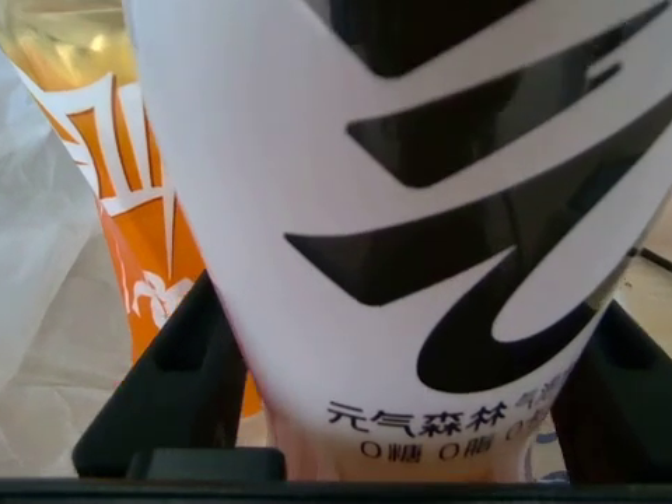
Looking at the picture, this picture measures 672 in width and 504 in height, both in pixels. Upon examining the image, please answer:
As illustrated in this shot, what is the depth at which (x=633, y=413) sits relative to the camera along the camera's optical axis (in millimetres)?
68

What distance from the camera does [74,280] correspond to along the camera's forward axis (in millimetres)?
195

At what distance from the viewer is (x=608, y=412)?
7.0cm

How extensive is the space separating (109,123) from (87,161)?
0.01 metres

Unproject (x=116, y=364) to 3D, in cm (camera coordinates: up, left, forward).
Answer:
(-4.2, 8.1, 17.3)

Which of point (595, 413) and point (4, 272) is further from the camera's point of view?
point (4, 272)

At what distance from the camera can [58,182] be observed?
19.1cm

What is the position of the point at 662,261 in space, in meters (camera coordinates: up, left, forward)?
(-0.005, -0.171, 0.231)

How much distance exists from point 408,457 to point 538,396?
2.4 cm

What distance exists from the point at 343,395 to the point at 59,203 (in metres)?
0.18

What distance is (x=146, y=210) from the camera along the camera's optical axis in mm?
101

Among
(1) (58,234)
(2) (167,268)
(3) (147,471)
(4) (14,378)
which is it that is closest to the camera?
(3) (147,471)

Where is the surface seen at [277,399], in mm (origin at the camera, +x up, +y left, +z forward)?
(-26, 10, 81)

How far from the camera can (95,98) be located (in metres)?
0.09

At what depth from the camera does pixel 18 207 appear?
181 millimetres

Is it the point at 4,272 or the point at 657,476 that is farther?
the point at 4,272

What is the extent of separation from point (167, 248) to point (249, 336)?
0.04m

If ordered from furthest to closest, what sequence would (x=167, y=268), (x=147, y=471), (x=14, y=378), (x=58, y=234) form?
(x=58, y=234) → (x=14, y=378) → (x=167, y=268) → (x=147, y=471)

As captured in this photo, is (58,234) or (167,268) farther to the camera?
(58,234)

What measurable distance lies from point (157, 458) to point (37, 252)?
0.533ft

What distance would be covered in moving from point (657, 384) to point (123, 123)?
0.11 meters

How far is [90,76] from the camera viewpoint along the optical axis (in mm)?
84

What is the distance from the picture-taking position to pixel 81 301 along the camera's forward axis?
7.44 inches
